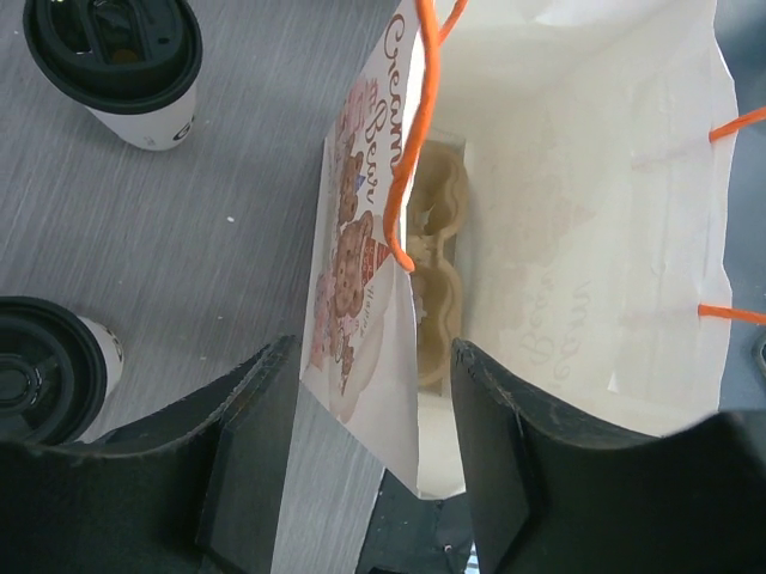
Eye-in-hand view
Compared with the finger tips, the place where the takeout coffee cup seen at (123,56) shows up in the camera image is higher.
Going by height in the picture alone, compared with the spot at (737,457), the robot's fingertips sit higher.
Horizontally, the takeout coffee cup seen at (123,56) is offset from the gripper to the left.
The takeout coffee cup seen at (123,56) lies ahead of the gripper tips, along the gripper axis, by 7 inches.
